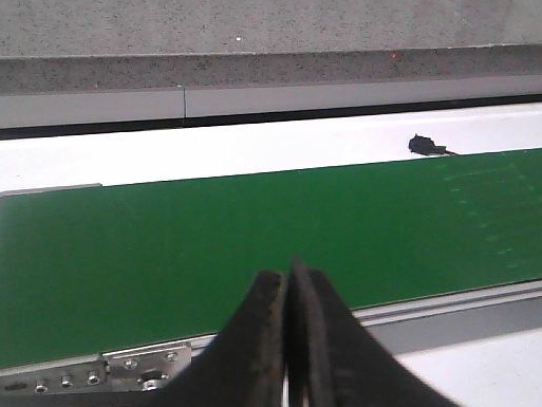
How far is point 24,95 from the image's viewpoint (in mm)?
539

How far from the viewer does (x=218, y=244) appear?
388 millimetres

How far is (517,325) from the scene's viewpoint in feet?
1.407

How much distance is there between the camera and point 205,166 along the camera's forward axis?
55.7cm

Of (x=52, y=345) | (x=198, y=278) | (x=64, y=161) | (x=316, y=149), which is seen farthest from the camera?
(x=316, y=149)

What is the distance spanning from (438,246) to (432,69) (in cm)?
30.2

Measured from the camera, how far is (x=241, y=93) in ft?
1.957

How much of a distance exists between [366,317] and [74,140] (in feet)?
1.252

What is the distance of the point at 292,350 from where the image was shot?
0.112 meters

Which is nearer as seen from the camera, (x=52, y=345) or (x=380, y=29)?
(x=52, y=345)

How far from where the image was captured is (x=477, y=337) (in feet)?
1.393

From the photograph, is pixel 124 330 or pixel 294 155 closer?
pixel 124 330

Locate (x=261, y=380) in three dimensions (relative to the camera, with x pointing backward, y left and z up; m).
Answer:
(-0.074, 0.001, -0.025)

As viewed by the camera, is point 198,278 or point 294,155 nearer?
point 198,278

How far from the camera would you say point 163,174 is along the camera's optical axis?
0.542m

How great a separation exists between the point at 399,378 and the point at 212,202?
0.351 m

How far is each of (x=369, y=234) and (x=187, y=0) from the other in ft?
1.304

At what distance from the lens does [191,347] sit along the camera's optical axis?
33.1cm

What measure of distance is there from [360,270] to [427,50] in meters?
0.339

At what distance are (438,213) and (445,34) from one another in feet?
0.989

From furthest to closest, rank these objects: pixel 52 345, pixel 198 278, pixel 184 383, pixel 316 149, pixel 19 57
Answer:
pixel 316 149 > pixel 19 57 > pixel 198 278 > pixel 52 345 > pixel 184 383

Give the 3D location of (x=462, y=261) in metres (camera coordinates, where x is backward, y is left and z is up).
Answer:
(-0.392, -0.145, -0.044)

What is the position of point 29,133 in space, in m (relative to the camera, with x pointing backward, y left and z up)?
(-0.573, 0.262, 0.076)
